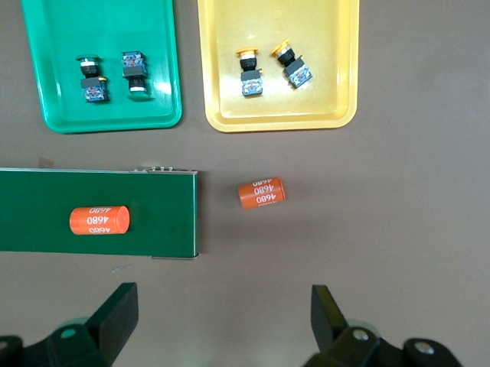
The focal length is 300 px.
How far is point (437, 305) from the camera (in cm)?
61.2
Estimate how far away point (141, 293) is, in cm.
61.9
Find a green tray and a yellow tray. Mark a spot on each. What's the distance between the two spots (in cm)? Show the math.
Green tray: at (66, 30), depth ≈ 52.2 cm
Yellow tray: at (320, 27), depth ≈ 51.2 cm
Offset across the image ≈ 44.8 cm
Depth offset = 52.2 - 51.2 = 1.0 cm
Total distance = √(offset across the image² + depth offset²) = √(44.8² + 1.0²) = 44.8 cm
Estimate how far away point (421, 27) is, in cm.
51.0
